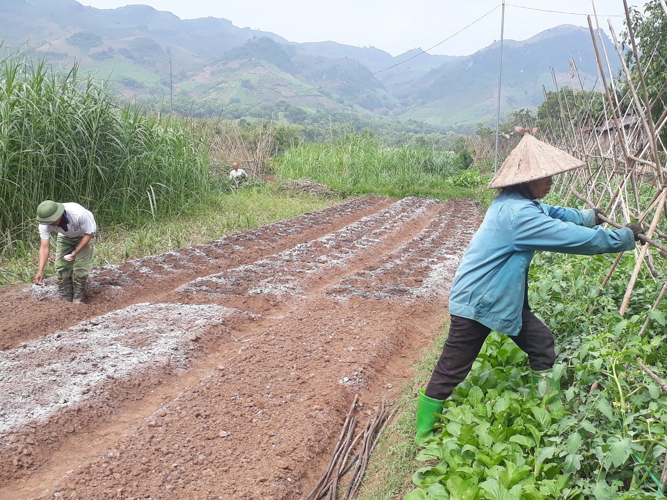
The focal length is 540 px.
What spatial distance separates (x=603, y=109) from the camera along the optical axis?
5357 mm

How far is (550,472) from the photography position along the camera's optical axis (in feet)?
6.88

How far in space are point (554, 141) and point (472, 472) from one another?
37.2 ft

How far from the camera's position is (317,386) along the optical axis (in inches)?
133

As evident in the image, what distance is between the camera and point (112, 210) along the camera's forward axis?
708 centimetres

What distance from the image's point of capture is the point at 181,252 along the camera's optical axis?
21.8 feet

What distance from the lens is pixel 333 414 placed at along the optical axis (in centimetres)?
311

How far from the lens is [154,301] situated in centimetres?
498

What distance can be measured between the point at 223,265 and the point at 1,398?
3270mm

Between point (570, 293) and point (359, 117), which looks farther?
point (359, 117)

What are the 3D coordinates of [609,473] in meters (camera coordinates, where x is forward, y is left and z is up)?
(2.02, -1.06, -0.86)

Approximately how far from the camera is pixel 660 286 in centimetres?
298

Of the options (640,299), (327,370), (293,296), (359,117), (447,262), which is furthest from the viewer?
(359,117)

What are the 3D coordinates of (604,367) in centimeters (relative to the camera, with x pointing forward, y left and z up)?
(245, -126, -54)

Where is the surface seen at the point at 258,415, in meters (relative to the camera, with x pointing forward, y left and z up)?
(3.12, 0.43, -0.94)

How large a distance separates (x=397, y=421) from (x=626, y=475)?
1.31 m

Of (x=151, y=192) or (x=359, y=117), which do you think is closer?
(x=151, y=192)

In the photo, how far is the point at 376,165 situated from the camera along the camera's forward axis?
15.0m

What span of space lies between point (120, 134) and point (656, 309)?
6.72 metres

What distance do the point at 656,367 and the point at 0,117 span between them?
256 inches

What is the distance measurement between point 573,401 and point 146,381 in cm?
253

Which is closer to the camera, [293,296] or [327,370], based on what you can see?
[327,370]

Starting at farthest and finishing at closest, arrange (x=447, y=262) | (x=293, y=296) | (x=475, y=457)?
(x=447, y=262) > (x=293, y=296) > (x=475, y=457)
